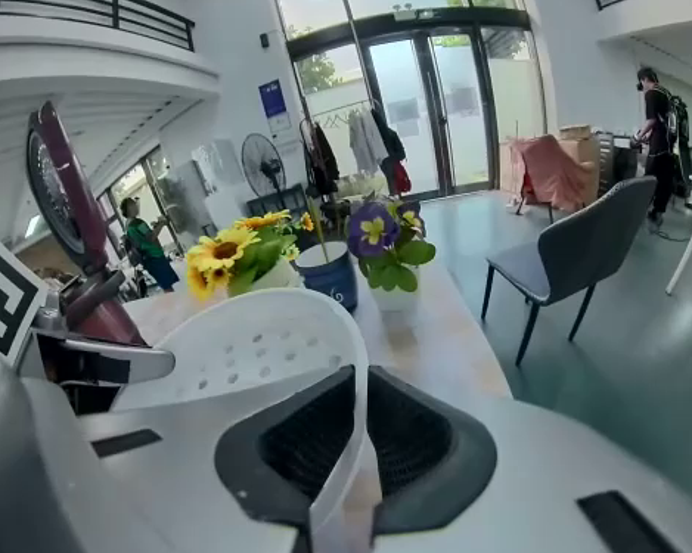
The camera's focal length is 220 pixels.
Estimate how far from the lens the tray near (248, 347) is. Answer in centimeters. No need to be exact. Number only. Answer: 17
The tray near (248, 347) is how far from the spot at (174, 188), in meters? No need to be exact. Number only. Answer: 3.73
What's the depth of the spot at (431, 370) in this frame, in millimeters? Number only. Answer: 206
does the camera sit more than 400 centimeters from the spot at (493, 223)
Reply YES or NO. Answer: NO
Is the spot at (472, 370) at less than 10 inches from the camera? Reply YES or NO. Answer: YES
